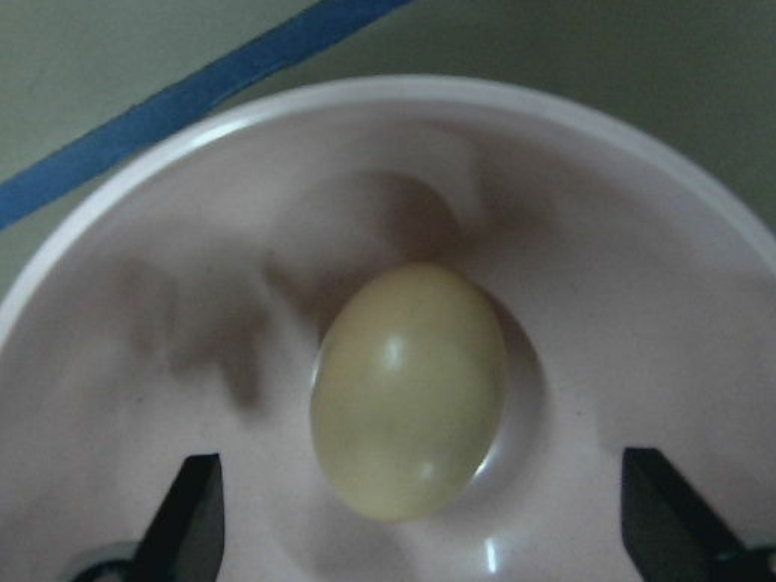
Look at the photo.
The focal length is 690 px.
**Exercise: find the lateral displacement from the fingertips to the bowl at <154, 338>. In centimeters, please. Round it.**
Left by 6 cm.

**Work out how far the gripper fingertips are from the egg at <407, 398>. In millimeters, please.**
Approximately 27 mm.

